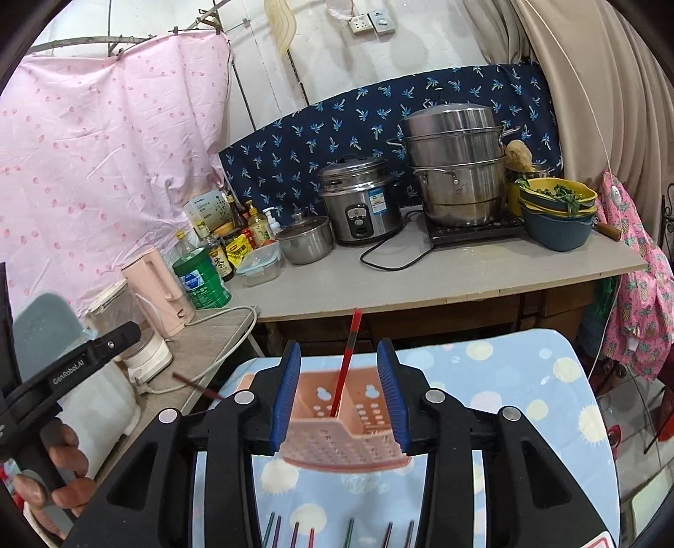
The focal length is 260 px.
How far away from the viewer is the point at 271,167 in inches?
40.55

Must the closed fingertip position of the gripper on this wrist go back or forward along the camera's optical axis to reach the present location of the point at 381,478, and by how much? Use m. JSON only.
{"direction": "forward", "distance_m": 0.130}

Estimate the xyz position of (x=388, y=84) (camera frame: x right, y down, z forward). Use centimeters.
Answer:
(17.8, -71.7, 73.3)

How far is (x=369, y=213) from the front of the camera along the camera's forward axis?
2.470ft

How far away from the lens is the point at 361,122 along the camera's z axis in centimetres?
83.6

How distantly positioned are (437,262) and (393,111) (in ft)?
1.974

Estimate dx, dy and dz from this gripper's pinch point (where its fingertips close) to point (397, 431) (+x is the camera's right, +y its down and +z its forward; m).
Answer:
(0.018, 0.013, -0.054)

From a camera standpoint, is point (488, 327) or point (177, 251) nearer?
point (488, 327)

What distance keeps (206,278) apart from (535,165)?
44.03 inches

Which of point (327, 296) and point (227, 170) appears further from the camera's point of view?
point (227, 170)

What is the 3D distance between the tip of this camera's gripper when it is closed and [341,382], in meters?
0.150

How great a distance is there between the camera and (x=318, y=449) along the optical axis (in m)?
0.254

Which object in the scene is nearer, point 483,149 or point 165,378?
point 165,378

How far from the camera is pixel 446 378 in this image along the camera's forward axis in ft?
1.191

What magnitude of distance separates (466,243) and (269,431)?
0.705 metres

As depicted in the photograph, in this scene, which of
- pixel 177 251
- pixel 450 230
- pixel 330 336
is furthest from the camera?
pixel 177 251

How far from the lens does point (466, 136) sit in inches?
19.17

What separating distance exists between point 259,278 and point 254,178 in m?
0.561

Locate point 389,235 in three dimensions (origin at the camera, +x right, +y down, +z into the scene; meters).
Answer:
(0.161, -0.153, 0.809)

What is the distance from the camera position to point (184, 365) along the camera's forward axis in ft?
1.606

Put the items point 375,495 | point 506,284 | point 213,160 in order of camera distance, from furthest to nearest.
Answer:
point 213,160 → point 506,284 → point 375,495

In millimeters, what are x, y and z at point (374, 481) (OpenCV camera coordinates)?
(45, 249, 258)

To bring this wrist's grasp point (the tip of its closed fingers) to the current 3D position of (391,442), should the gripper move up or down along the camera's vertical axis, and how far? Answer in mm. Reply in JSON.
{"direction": "down", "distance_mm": 131}

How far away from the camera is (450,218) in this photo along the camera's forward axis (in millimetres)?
636

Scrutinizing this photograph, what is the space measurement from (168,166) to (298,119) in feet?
1.798

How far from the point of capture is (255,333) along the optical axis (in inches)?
27.94

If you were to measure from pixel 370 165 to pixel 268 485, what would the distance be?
2.611ft
